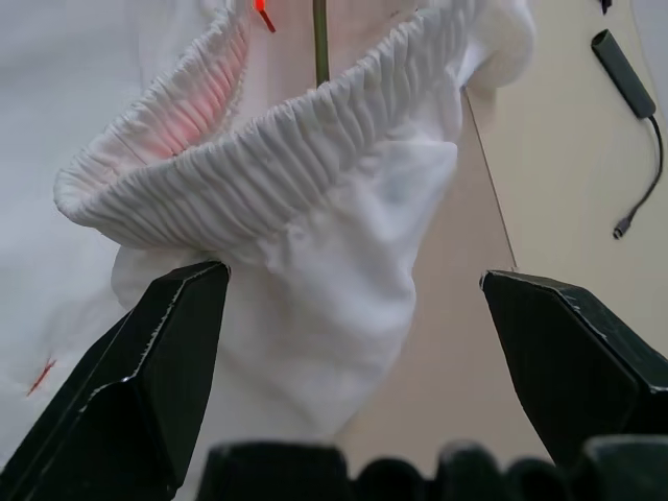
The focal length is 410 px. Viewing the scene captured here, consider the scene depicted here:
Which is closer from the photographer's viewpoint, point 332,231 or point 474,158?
point 332,231

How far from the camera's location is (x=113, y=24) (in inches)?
6.69

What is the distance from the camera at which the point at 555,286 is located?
77mm

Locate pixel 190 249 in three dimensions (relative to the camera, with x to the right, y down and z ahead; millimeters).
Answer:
(-32, 1, 97)

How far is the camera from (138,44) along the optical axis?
0.175 meters

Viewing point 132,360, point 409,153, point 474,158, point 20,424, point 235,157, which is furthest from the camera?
point 474,158

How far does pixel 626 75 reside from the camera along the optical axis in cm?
51.2

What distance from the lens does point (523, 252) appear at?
13.28 inches

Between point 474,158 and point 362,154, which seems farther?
point 474,158

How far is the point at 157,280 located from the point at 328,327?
0.048 metres

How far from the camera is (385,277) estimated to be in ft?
0.356

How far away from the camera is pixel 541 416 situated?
0.078 metres

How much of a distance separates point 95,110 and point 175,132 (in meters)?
0.077

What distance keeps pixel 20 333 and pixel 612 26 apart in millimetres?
707

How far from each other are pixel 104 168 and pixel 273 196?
1.62 inches

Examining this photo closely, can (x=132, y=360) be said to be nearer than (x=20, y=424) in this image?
Yes

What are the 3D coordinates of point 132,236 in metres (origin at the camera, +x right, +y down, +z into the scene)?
(-0.044, -0.002, 0.093)

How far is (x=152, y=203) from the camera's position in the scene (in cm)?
8.4

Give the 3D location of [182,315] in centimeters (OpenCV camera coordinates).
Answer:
(-2.5, 1.2, 7.0)

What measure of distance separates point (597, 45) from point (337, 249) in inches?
22.06

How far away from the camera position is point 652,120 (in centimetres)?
55.7

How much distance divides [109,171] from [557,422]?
10.5 cm

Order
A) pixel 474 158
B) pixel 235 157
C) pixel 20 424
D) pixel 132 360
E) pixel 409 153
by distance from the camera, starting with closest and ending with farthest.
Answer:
1. pixel 132 360
2. pixel 235 157
3. pixel 409 153
4. pixel 20 424
5. pixel 474 158
